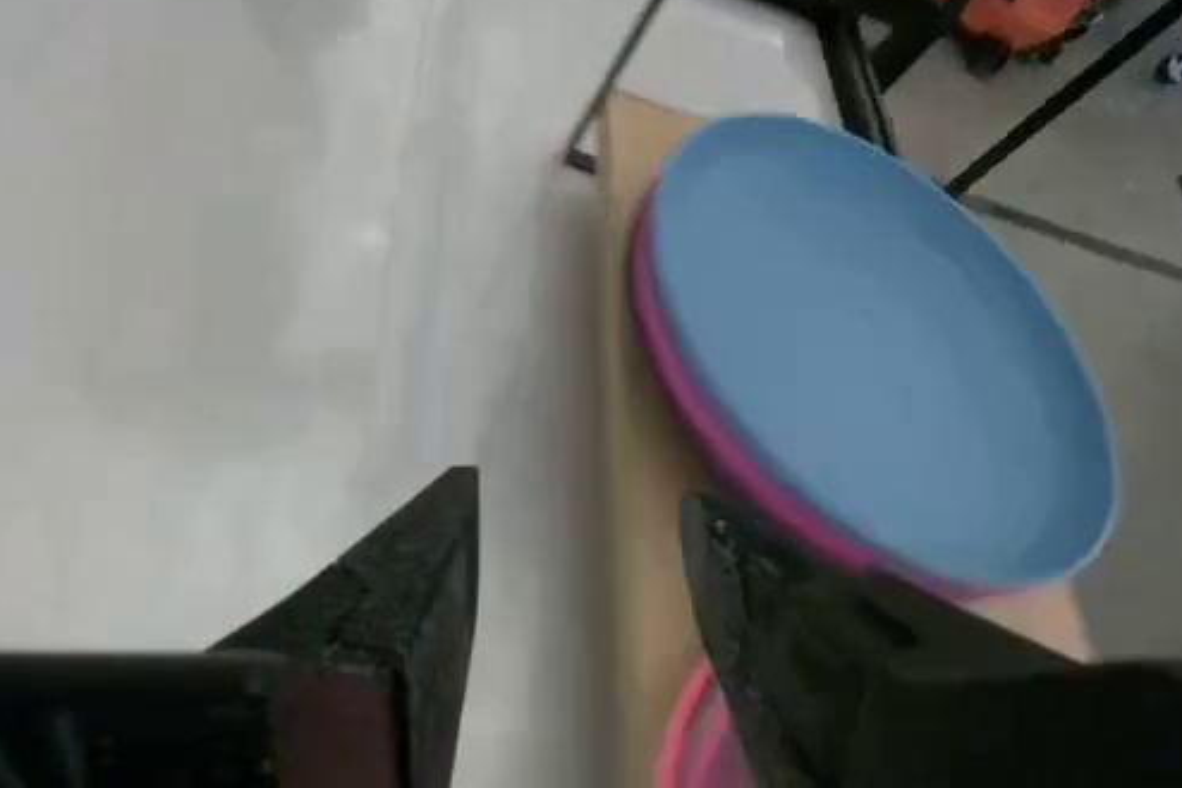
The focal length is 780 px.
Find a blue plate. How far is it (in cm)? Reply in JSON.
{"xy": [881, 355], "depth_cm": 29.0}
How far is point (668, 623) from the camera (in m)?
0.234
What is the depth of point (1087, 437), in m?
0.276
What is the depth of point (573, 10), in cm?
44.6
